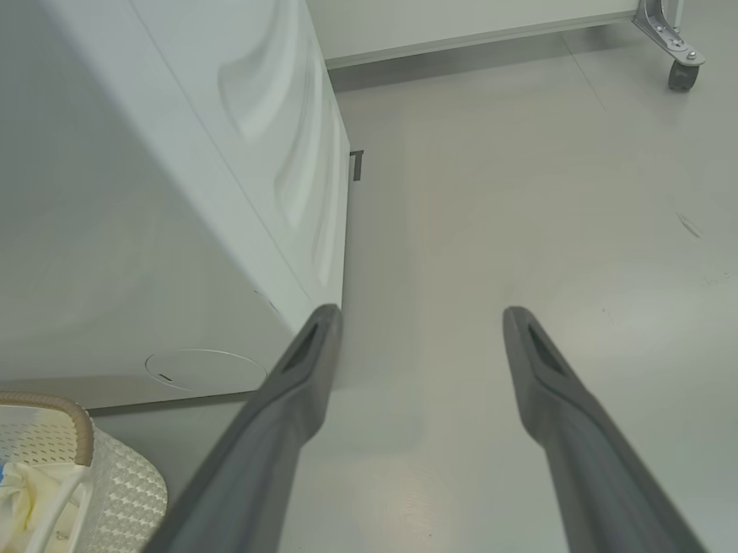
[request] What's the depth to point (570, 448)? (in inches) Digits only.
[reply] 2.6
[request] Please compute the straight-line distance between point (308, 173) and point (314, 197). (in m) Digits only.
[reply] 0.027
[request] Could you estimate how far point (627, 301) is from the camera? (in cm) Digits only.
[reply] 46.9
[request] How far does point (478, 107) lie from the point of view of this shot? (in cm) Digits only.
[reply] 81.9
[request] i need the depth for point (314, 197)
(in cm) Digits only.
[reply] 49.0
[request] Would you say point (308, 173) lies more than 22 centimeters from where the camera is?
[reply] yes
